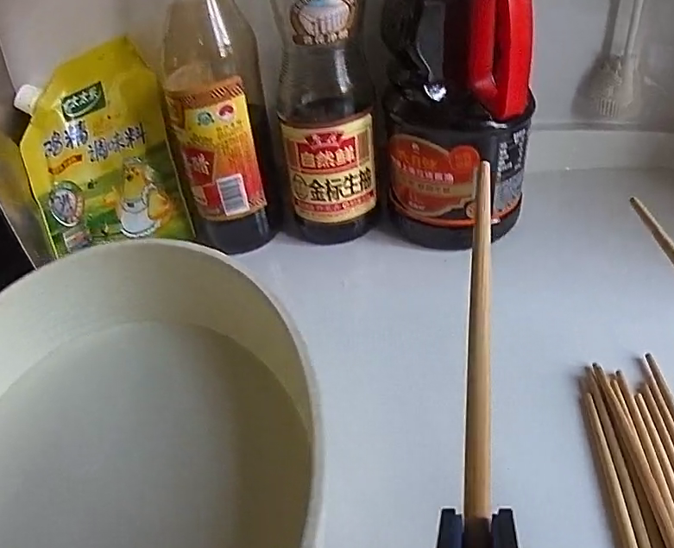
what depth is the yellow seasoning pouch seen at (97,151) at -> The camera sees the yellow seasoning pouch seen at (97,151) at a depth of 15.2 inches.
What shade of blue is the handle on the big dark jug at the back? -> The handle is red, not blue.
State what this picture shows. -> A gripper holds a wooden chopstick over a white counter, with a pale round container, more chopsticks, and a row of bottles and a pouch nearby.
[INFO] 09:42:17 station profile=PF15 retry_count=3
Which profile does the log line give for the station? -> PF15
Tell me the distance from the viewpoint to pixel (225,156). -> Measured from the camera, pixel (225,156) is 13.6 inches away.
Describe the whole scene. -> Bottles of dark liquid and a yellow pouch are lined up against the wall at the back of a white counter. A large pale round container sits at the lower left, and a bunch of wooden chopsticks lies at the lower right. In between, a dark gripper at the bottom edge holds a single chopstick pointing away from the camera.
